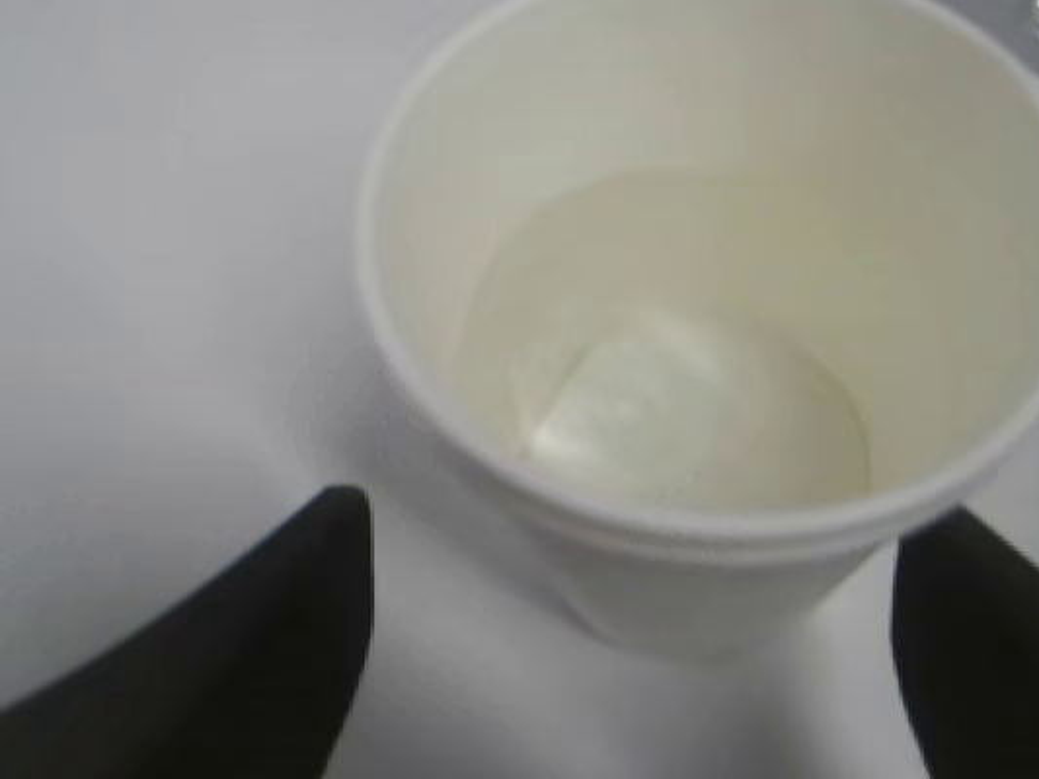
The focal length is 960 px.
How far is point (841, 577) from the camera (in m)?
0.150
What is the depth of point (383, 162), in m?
0.106
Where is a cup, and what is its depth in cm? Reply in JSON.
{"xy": [769, 154], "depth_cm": 14.1}
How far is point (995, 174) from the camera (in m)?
0.116
